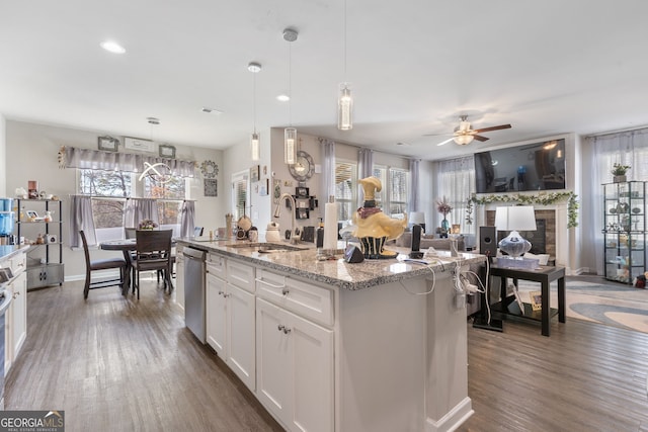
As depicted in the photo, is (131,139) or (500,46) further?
(131,139)

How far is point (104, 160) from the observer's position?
551 centimetres

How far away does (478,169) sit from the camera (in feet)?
22.5

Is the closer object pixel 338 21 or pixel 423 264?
pixel 423 264

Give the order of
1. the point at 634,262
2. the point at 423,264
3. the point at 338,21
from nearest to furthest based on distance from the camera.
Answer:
1. the point at 423,264
2. the point at 338,21
3. the point at 634,262

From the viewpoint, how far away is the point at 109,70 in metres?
3.16

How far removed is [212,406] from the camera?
1.83 meters

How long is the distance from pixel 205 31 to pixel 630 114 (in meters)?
5.93

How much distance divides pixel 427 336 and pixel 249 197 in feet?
16.4

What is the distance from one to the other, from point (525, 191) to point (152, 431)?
6.96m

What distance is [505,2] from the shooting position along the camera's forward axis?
2.21 meters

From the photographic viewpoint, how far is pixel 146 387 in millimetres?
2025

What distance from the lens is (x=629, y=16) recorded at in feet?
7.66

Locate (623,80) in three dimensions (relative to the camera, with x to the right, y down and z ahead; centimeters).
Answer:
(333, -151, 342)

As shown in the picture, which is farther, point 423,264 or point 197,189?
point 197,189

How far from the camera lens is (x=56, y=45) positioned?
269cm

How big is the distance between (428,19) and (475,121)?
300 cm

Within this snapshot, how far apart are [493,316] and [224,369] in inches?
106

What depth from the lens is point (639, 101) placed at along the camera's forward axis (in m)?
4.06

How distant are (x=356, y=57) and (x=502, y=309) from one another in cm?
300

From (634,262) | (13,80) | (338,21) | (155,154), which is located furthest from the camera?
(155,154)

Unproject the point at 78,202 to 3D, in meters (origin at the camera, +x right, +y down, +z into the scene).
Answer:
(-4.23, -0.23, 5.29)

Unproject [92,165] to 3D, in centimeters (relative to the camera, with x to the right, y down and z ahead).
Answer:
(-408, -89, 541)
